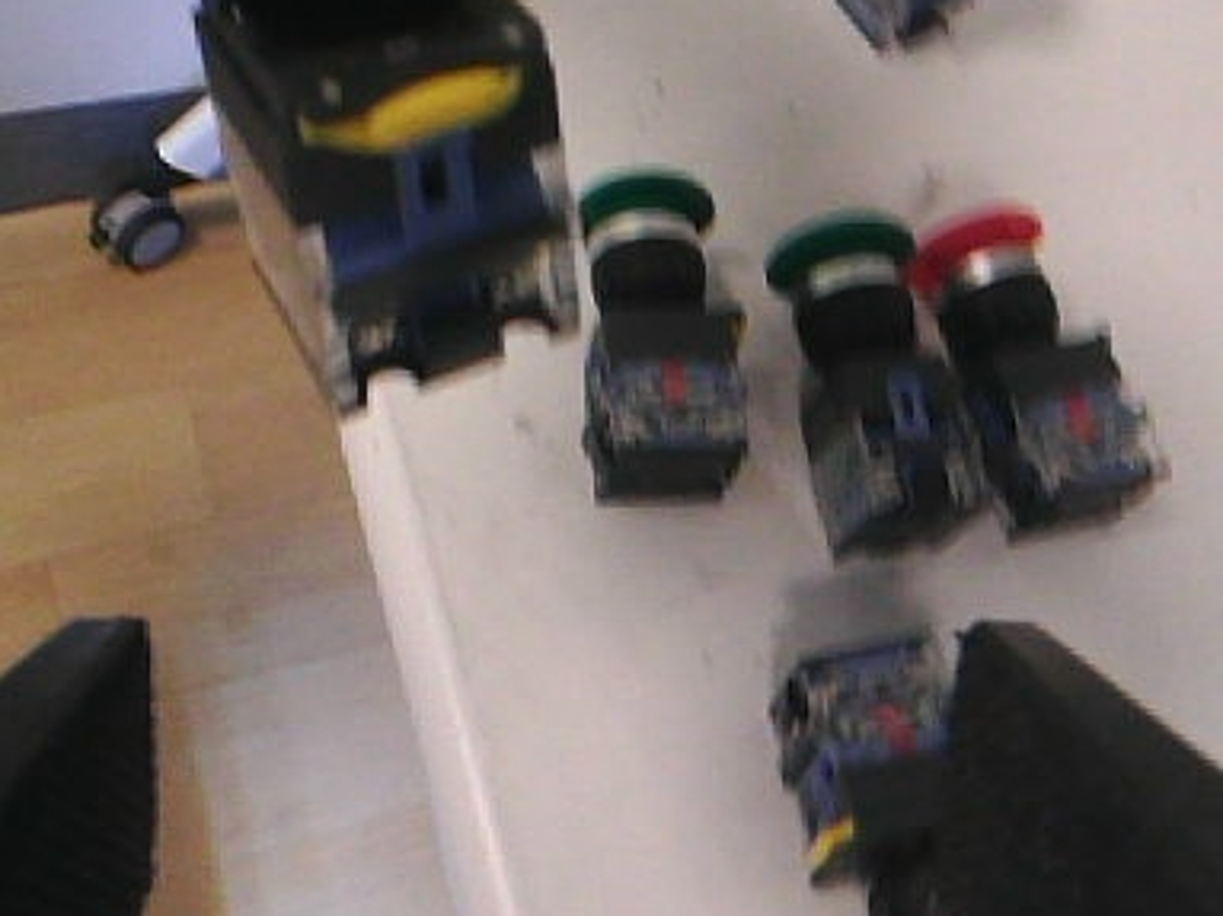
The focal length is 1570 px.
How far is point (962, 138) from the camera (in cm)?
47.5
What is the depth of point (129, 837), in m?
0.108
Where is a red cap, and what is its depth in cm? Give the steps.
Location: (1010, 225)
Opposite edges: (910, 278), (1030, 210)
Apparent span = √((1030 − 910)² + (278 − 210)²) = 138 px
Physical span ≈ 3.7 cm
Distance = focal length × physical span / apparent span = 1570 × 3.7 / 138 = 42.1 cm
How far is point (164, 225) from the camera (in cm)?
130.2
